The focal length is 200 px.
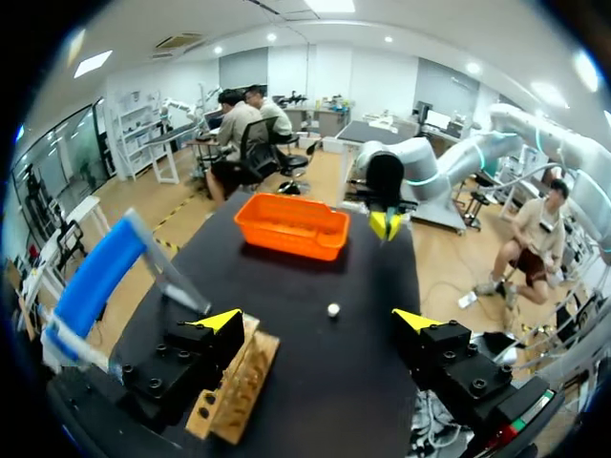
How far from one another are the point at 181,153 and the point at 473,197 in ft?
17.82

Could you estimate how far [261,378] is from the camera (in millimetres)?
295

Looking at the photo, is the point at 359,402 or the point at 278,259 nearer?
the point at 359,402

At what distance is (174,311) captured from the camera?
381mm

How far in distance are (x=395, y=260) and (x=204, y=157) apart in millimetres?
2578

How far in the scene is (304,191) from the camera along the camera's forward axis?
7.590ft

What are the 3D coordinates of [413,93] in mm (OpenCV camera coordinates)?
(2322, -3463, 3462)

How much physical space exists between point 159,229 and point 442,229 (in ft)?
10.17

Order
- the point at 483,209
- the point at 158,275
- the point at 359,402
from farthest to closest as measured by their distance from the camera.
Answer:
the point at 483,209, the point at 158,275, the point at 359,402

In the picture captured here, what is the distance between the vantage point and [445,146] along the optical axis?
3.90 meters

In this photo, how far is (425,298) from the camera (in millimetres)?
1316

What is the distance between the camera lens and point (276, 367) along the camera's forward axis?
1.070 feet

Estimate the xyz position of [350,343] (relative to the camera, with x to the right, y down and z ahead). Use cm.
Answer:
(7.2, 21.4, 37.4)

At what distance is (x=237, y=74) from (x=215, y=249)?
5.80 metres

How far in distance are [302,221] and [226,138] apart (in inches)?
51.72

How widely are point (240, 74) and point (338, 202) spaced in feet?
15.95

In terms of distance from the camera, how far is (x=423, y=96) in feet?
11.31

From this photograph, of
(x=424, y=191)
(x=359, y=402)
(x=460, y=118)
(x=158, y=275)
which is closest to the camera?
(x=359, y=402)

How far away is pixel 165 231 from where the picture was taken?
1692 mm

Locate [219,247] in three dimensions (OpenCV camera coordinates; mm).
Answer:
(-283, 25, 547)

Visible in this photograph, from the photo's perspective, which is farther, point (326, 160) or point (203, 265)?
point (326, 160)

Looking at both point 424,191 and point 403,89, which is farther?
point 403,89

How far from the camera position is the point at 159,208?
1994mm
